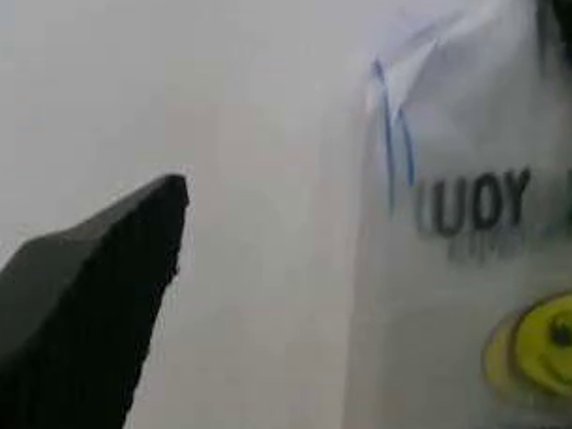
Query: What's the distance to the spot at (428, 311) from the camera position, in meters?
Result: Around 0.397 m.
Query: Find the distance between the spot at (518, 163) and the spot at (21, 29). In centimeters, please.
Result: Around 33.0 cm.
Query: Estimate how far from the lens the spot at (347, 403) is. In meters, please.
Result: Around 0.388 m.
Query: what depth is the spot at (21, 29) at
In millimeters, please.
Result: Around 400 mm.
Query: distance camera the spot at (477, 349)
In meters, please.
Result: Around 0.417 m.
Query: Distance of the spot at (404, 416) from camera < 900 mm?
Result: Yes.
